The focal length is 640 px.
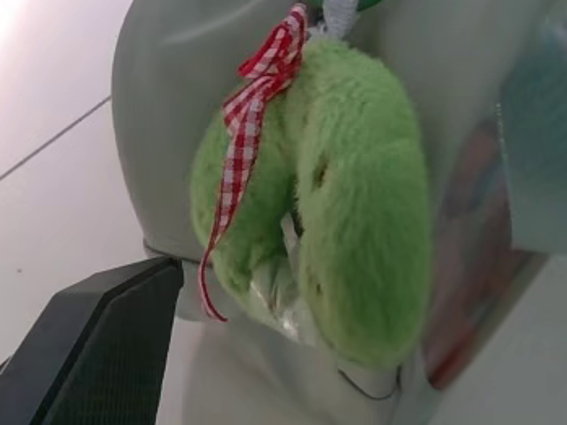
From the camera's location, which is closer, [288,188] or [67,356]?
[67,356]

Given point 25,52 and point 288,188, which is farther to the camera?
point 25,52

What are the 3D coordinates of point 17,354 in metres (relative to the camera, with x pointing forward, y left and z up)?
(0.071, 0.029, -0.015)

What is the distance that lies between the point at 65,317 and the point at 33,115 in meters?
0.264

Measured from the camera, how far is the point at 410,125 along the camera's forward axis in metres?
0.095

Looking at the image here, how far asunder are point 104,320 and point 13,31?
323mm

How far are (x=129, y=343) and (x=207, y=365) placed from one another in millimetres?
149

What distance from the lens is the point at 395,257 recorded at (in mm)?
90

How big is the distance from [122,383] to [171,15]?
0.265 ft

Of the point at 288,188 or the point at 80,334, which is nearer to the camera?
the point at 80,334

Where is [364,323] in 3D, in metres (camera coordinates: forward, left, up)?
(0.092, -0.012, -0.016)

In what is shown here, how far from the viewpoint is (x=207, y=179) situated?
0.111m

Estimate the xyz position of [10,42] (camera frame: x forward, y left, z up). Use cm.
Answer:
(34.9, 14.2, 8.9)

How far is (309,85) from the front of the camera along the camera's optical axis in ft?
0.327

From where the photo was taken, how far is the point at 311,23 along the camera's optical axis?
0.363ft

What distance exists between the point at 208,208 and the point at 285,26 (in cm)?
3.3

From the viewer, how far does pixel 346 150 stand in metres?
0.091

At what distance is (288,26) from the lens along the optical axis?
0.343ft

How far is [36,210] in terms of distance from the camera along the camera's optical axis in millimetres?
281

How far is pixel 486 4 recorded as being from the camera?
0.350 ft

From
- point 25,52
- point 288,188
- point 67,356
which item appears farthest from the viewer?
point 25,52

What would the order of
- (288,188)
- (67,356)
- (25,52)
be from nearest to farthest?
(67,356)
(288,188)
(25,52)

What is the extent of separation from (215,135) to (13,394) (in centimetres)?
5.6
